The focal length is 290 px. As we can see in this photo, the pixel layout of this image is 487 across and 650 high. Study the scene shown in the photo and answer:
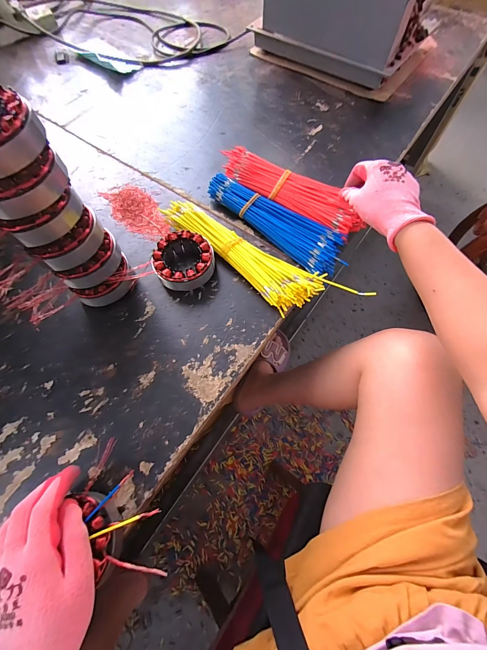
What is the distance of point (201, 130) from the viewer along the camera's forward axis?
57.4 cm

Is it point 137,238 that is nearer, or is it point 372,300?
point 137,238

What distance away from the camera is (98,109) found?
603 millimetres

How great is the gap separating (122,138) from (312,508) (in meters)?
0.745

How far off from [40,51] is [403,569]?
122.9 cm

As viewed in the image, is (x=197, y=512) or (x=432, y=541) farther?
(x=197, y=512)

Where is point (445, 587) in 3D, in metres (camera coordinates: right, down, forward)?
(0.225, 0.292, 0.321)

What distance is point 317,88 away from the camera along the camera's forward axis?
0.622 meters

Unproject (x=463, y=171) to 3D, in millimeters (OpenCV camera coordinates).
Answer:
(988, -687, 1291)

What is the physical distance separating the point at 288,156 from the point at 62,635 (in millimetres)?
670

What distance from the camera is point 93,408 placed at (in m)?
0.361

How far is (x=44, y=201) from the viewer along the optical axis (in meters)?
0.284

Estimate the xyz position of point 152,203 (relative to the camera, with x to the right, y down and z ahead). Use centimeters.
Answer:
(-15.5, -20.6, 49.1)

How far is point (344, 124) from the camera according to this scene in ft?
1.878

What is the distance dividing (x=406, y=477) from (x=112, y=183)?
2.116 ft

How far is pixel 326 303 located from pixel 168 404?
0.796 metres

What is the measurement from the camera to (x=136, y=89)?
0.636 m

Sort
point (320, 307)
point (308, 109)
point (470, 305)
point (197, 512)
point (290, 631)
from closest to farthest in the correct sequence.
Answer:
point (470, 305) < point (290, 631) < point (308, 109) < point (197, 512) < point (320, 307)

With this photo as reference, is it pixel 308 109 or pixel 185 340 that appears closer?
pixel 185 340

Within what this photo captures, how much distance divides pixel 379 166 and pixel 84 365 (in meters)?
0.461

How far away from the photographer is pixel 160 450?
0.336 meters

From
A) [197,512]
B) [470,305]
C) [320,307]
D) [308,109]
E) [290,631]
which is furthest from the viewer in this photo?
[320,307]

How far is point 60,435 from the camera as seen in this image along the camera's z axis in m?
0.348
